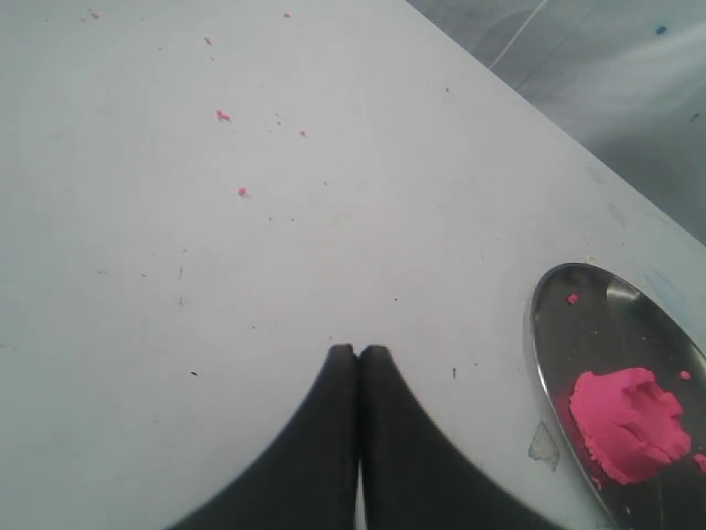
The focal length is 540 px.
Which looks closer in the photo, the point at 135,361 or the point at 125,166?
the point at 135,361

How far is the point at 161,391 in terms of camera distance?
22.2 cm

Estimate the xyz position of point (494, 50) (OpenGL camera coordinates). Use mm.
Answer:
(202, 268, -772)

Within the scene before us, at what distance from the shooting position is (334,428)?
0.271ft

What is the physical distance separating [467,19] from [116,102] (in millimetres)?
583

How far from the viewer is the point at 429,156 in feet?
1.564

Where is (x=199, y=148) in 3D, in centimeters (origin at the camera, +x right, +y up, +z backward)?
(-8.9, 5.4, -31.9)

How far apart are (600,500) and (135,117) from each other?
1.119 feet

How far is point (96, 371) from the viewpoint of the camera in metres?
0.213

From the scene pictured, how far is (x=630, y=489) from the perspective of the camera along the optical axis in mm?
349

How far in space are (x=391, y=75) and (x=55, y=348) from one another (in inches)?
16.04

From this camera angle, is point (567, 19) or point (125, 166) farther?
point (567, 19)

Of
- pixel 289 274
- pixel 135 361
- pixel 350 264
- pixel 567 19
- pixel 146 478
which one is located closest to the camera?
pixel 146 478

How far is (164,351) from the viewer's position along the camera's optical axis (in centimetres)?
23.3

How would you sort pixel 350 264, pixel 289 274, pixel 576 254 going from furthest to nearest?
pixel 576 254 → pixel 350 264 → pixel 289 274

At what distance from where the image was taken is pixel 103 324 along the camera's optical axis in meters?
0.225

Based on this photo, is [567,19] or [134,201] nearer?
[134,201]

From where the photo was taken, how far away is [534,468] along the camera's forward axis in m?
0.315

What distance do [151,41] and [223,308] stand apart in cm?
19.7

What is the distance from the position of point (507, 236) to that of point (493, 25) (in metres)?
0.413

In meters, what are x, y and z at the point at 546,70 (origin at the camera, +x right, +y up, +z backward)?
(0.272, 0.237, -0.764)

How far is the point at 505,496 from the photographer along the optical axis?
6.6 centimetres

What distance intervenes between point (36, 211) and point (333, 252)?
15.7cm
